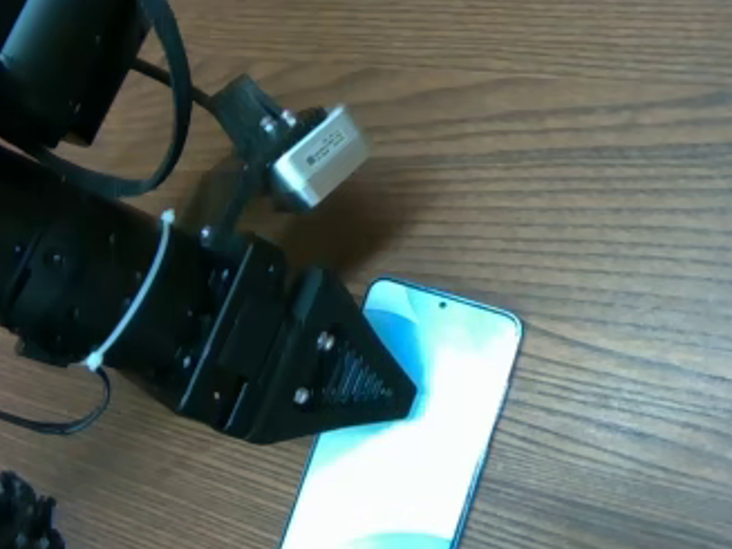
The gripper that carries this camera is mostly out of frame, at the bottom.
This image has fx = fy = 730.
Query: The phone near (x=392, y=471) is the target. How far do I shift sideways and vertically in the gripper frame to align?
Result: 0.5in left; 5.9in down.
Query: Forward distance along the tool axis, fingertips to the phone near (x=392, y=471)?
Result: ~7.2in.
